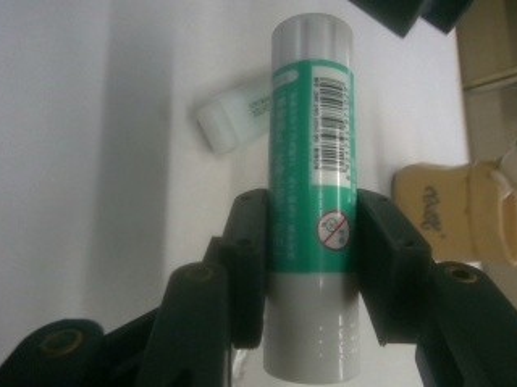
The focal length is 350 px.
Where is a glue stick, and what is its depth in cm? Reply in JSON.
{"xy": [311, 307], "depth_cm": 7.1}
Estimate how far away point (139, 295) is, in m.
0.128
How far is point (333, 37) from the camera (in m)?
0.083
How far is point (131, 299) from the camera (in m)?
0.126
